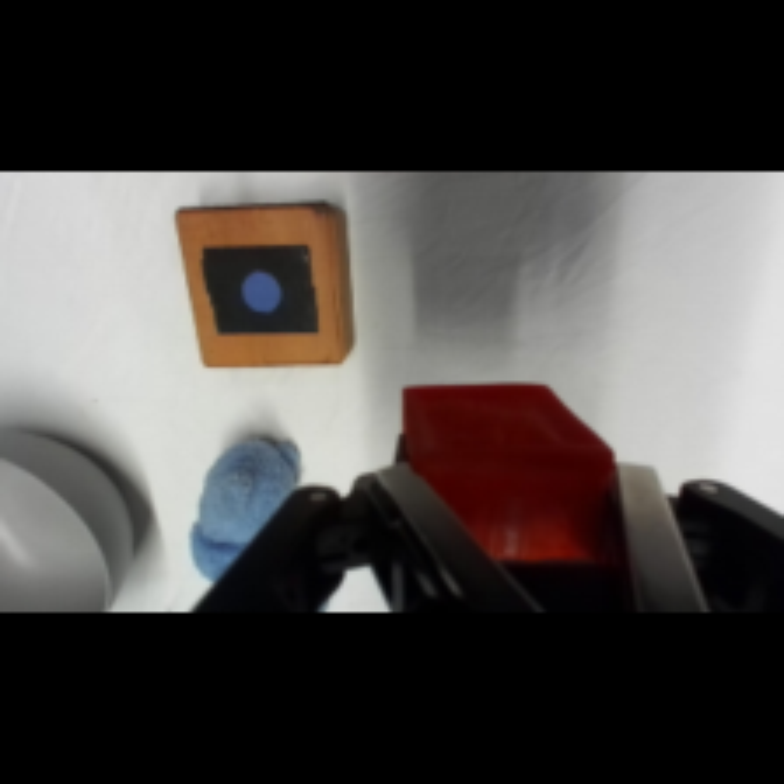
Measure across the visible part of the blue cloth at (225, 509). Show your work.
Actual size ≈ 9.5 cm
Opposite edges: (193, 548), (285, 438)
Apparent size = √((285 − 193)² + (548 − 438)²) = 143 px
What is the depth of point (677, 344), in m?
0.265
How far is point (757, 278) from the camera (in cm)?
25.0
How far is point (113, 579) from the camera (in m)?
0.288
